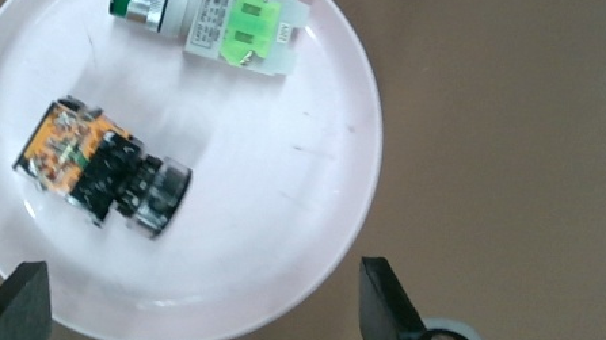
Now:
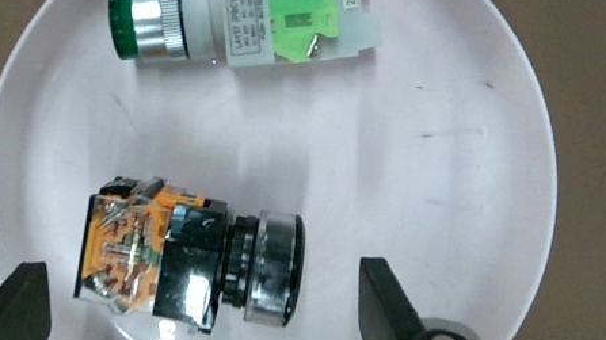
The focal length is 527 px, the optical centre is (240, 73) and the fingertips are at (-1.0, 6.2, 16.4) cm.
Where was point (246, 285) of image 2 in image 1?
[137, 201]
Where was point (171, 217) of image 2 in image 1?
[103, 137]
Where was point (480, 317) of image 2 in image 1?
[285, 282]
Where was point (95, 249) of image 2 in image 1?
[41, 140]
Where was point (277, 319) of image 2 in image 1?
[149, 232]
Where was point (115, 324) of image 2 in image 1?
[32, 198]
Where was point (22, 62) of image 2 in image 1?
out of view
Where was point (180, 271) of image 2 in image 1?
[97, 177]
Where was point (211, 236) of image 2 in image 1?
[127, 160]
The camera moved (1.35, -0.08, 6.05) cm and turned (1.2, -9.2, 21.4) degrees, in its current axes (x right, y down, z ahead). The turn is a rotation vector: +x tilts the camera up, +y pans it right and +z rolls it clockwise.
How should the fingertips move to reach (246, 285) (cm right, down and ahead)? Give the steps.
Same point in image 1: (137, 201)
Lens distortion: small
Corrected for the turn = (137, 201) rotated by (-1.2, 9.2, -21.4) degrees = (276, 224)
Disparity in y = 224 − 285 = -61 px
Pixels from centre = 224 − 73 = 151 px
Depth = (focal length × move down − pixels from centre × move ahead) / disparity = (527 × (-0.08) − 151 × 6.05) / (-61) = (-42.16 − 913.55) / (-61) = -955.71 / (-61) = 15.7 cm
Right of the camera = (x − centre x) × depth / focal length = (246 − 240) × 15.7 / 527 = 0.2 cm
Down from the camera = (y − centre y) × depth / focal length = (285 − 73) × 15.7 / 527 = 6.3 cm
From the fingertips = (right, down, depth) − fingertips = (0.2, 6.3, 15.7) − (-1.0, 6.2, 16.4) = (1.2, 0.1, -0.7) cm
Between the fingers? yes
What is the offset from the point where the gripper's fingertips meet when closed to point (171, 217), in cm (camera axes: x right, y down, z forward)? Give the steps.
Same point in image 1: (103, 137)
Lens distortion: small
Corrected for the turn = (103, 137) rotated by (-1.2, 9.2, -21.4) degrees = (222, 176)
Disparity in x = 222 − 171 = 51 px
Pixels from centre = 222 − 240 = -18 px
Depth = (focal length × move right − pixels from centre × move ahead) / disparity = (527 × 1.35 − (-18) × 6.05) / 51 = (711.45 − (-108.9)) / 51 = 820.35 / 51 = 16.1 cm
Right of the camera = (x − centre x) × depth / focal length = (171 − 240) × 16.1 / 527 = -2.1 cm
Down from the camera = (y − centre y) × depth / focal length = (217 − 73) × 16.1 / 527 = 4.4 cm
From the fingertips = (right, down, depth) − fingertips = (-2.1, 4.4, 16.1) − (-1.0, 6.2, 16.4) = (-1.1, -1.8, -0.3) cm
Between the fingers? no
